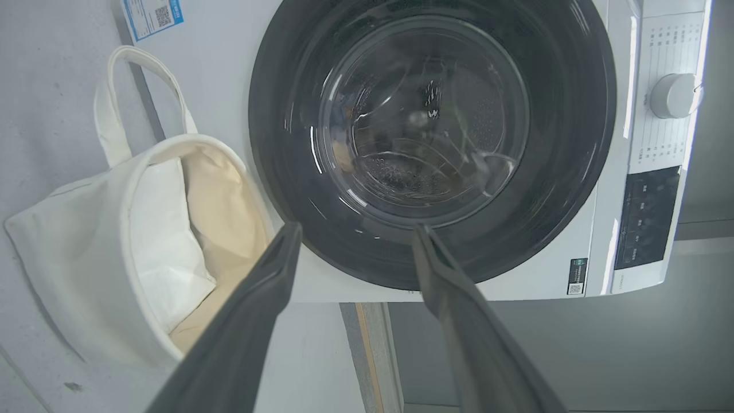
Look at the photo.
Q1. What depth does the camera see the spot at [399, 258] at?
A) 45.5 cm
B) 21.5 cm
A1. A)

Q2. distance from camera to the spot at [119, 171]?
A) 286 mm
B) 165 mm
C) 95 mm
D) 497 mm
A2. A)

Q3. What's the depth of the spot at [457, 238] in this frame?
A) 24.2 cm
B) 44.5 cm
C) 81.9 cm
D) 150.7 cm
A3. B)

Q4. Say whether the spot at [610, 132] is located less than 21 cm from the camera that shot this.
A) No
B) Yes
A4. A)

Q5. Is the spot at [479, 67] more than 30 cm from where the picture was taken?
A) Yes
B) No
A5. A)

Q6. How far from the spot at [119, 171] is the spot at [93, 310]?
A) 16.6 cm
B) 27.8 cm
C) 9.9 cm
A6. A)

